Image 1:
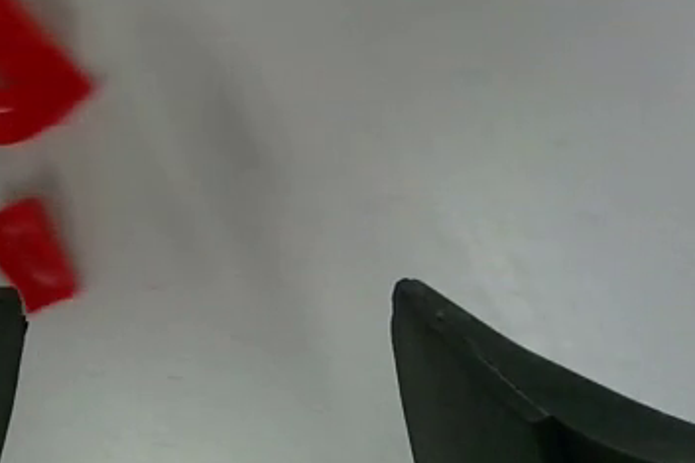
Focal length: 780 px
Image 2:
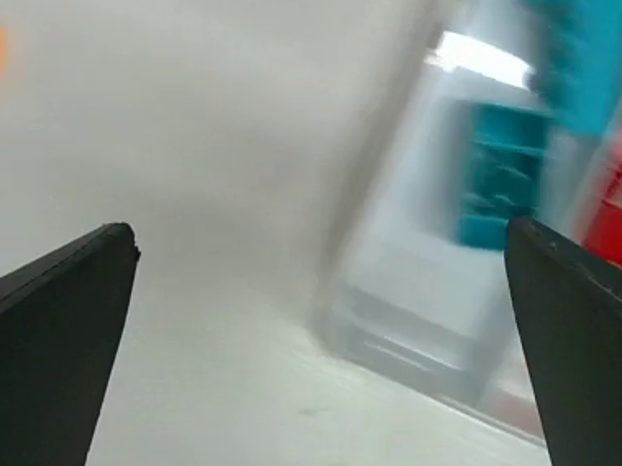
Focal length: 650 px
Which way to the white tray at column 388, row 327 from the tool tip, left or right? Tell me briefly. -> Easy: right.
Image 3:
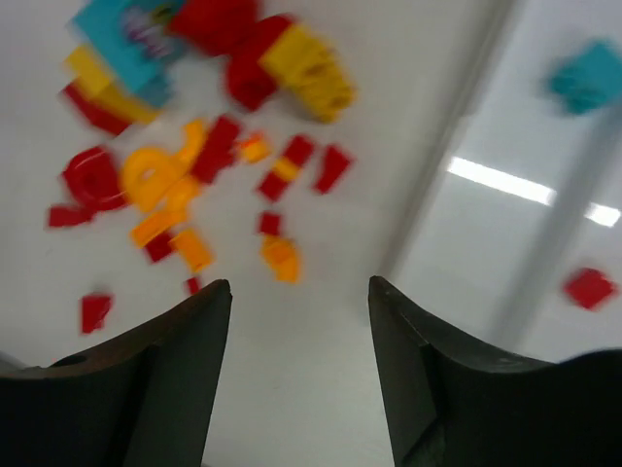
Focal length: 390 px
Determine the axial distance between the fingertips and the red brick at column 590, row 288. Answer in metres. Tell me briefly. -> 0.039 m or so.
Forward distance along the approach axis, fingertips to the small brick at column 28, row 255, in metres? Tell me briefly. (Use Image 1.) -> 0.051 m.
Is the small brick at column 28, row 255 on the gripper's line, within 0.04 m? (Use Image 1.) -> No
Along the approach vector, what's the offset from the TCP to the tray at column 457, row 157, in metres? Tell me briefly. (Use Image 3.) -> Approximately 0.115 m.
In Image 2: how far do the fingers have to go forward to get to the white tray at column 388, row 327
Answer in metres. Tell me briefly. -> Roughly 0.053 m.
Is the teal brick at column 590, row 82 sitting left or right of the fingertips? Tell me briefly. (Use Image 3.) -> From what I can see, right.
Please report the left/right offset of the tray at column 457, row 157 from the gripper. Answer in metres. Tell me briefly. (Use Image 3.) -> It's 0.098 m to the right.
